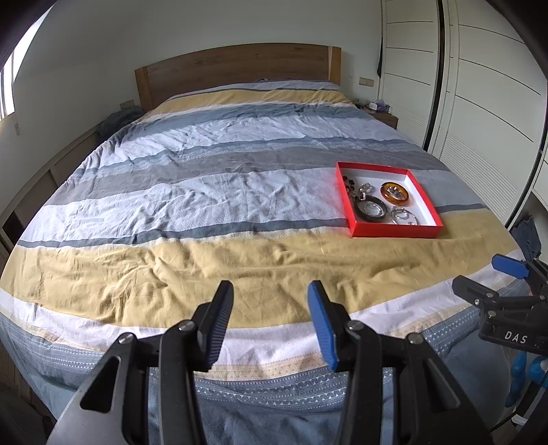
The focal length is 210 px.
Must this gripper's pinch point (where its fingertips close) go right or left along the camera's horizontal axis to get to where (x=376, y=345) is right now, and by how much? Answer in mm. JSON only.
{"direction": "right", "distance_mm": 39}

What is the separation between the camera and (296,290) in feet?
0.922

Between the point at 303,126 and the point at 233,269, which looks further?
the point at 303,126

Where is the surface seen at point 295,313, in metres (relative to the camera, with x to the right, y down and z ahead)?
(0.030, 0.106, 0.255)

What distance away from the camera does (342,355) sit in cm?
6.4

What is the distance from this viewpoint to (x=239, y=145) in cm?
64.9

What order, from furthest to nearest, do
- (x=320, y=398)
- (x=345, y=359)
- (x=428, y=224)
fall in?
(x=428, y=224), (x=320, y=398), (x=345, y=359)

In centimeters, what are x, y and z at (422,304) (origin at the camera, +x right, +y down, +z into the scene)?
(22.6, 11.1, 24.1)

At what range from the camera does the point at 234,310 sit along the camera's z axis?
258 mm

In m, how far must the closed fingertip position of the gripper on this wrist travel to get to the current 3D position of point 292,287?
0.162

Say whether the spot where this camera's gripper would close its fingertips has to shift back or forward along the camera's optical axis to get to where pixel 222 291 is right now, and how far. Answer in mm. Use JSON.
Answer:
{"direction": "back", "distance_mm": 27}

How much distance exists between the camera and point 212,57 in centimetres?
127.5

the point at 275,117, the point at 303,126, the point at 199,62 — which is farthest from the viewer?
the point at 199,62

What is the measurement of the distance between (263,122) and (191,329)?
0.945 metres

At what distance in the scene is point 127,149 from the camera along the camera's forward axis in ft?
2.532

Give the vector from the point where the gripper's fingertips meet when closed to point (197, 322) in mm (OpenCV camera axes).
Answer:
(-30, 3, -54)

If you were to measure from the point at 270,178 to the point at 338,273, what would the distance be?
281 mm

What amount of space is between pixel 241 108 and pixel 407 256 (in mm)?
1153

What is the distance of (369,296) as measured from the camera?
0.268 m

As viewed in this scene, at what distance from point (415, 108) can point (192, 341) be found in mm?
1983

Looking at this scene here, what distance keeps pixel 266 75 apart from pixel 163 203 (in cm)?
163.7

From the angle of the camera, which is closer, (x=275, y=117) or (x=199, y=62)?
(x=275, y=117)

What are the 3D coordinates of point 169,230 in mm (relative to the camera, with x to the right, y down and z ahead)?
(-196, -1, 372)

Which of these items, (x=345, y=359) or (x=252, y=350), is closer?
(x=345, y=359)

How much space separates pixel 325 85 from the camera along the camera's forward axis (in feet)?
4.401

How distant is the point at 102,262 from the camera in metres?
0.309

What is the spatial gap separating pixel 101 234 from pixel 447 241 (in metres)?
0.745
